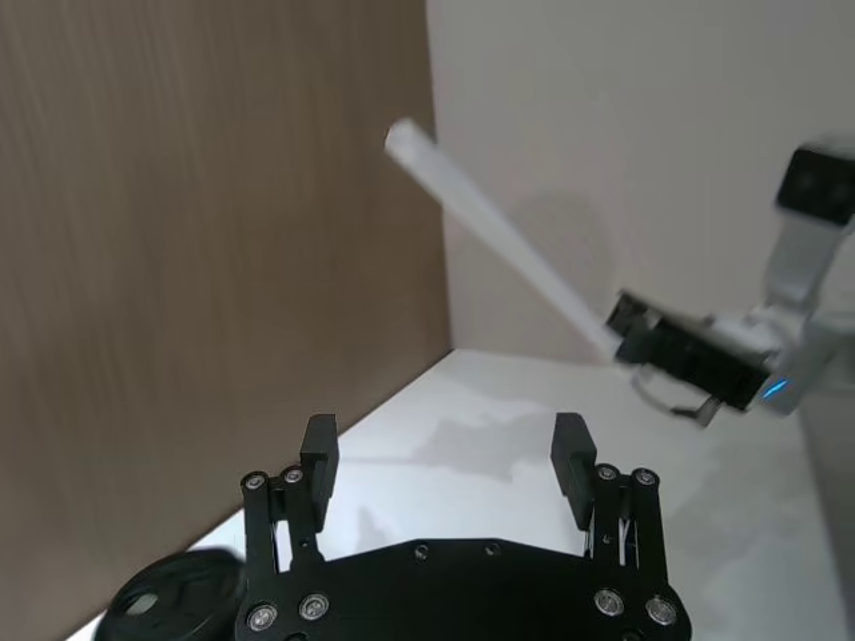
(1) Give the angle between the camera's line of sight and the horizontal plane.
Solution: Roughly 18 degrees.
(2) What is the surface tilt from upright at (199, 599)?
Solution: Roughly 75 degrees.
